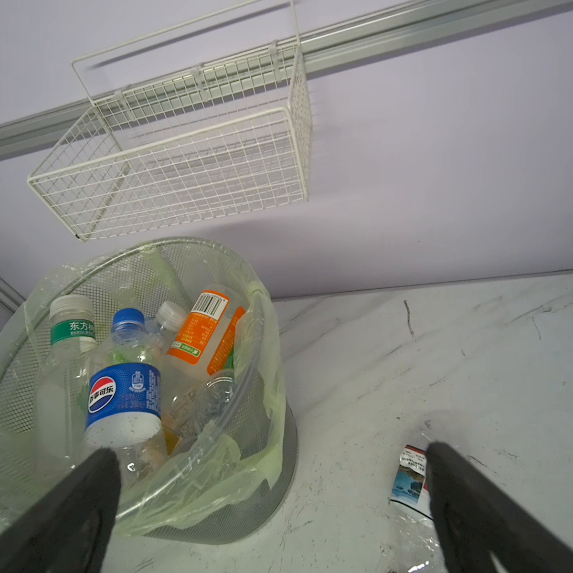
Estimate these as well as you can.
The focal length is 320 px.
> Picture the camera frozen in place: which way must the Pepsi bottle move to reach the horizontal centre of the image?
right
> Relative to the green label at (71, 328), tell me if the orange label at (207, 328) is right or left in the image.
right
